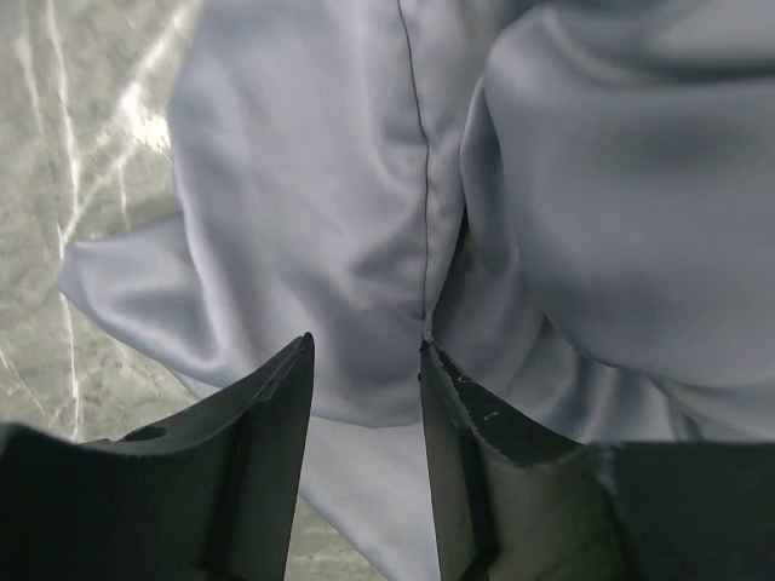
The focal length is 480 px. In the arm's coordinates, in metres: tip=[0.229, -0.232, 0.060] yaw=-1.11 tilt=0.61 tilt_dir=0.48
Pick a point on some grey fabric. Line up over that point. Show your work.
Grey fabric: at (598, 289)
Where the gripper would land: (370, 327)
Gap right in the image ≈ 0.050 m
Gap up in the image ≈ 0.032 m
Image right, in the arm's axes = (cos(yaw), sin(yaw)) = (cos(-1.11), sin(-1.11)) = (0.445, -0.896)
Image up, in the arm's axes = (-sin(yaw), cos(yaw)) = (0.896, 0.445)
Move = gap right × image right + gap up × image up = 0.050 × (0.445, -0.896) + 0.032 × (0.896, 0.445) = (0.051, -0.031) m
Target = tip + move = (0.229, -0.232) + (0.051, -0.031) = (0.280, -0.263) m
Length of the move = √(0.051² + (-0.031)²) = 0.060 m
Lined up before the move (within 0.02 m)? 0.060 ≥ 0.02, so no
